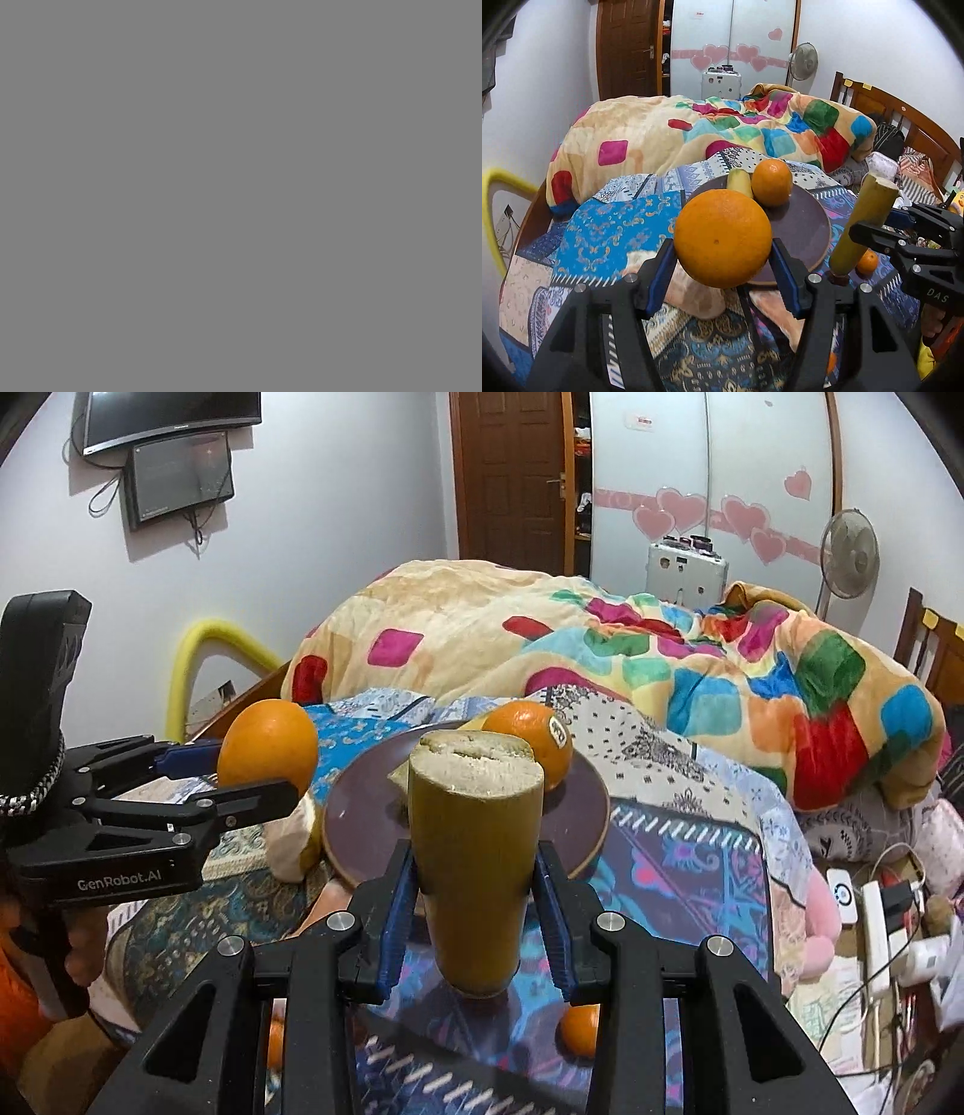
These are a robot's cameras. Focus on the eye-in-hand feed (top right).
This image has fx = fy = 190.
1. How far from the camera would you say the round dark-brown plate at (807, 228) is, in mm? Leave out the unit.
228
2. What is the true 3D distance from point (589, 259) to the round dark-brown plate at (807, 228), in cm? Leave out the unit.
29.0
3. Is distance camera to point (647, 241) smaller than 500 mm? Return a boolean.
true
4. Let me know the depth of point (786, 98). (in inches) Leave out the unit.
30.0
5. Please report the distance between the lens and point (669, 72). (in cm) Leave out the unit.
155.6
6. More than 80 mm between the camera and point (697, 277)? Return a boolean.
true
